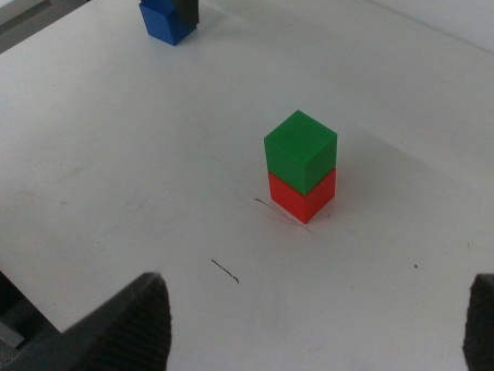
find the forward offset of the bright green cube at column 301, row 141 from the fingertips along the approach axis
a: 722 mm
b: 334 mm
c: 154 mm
b: 334 mm
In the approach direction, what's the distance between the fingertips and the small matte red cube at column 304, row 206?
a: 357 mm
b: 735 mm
a: 357 mm
